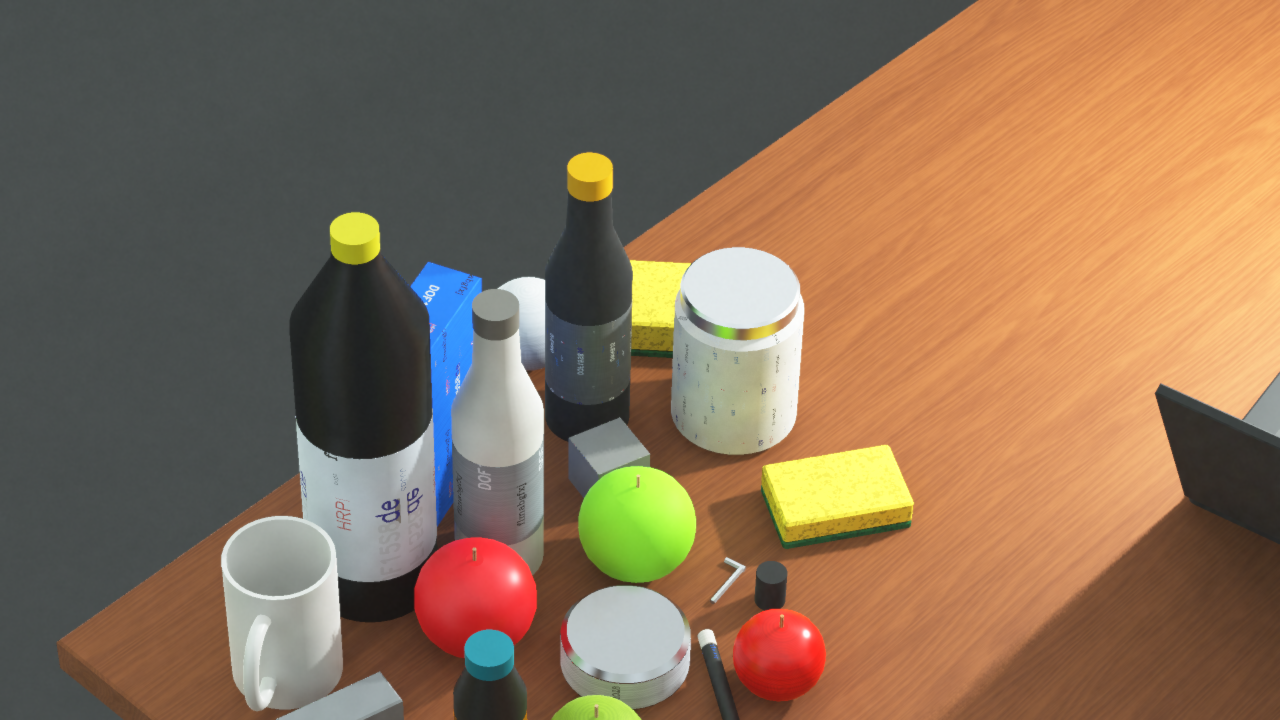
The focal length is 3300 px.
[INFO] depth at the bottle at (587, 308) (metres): 2.23
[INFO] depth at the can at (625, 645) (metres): 2.14
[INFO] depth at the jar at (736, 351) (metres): 2.24
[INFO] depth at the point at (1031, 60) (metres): 2.64
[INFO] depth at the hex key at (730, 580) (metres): 2.23
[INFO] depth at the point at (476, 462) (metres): 2.14
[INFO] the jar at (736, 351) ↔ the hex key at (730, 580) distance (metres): 0.16
